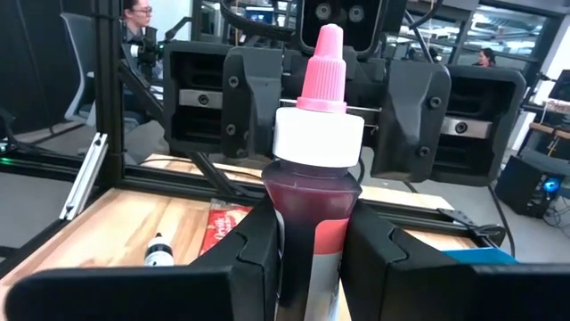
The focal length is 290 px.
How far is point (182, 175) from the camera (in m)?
0.595
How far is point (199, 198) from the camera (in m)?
0.553
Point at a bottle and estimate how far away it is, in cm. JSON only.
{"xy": [312, 185], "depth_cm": 7.8}
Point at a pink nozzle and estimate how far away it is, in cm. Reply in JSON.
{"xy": [321, 98], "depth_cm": 8.1}
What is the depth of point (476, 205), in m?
2.802
